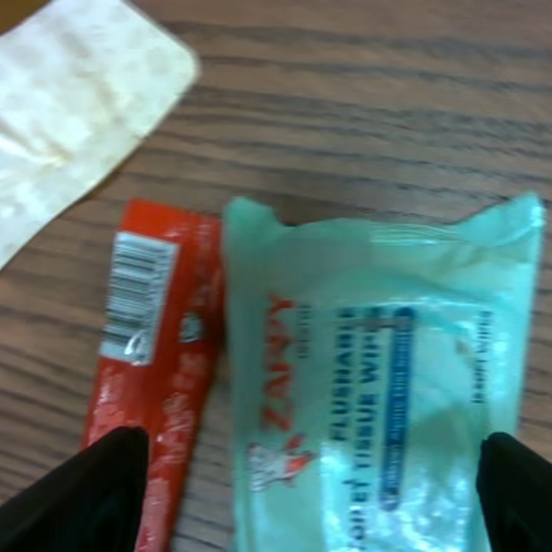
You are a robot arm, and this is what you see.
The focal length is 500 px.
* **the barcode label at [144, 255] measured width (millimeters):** 14
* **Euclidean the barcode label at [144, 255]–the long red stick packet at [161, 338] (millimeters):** 22
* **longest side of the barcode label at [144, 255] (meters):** 0.03
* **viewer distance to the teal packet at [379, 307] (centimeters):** 11
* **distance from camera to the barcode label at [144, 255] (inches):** 5
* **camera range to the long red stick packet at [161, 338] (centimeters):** 13
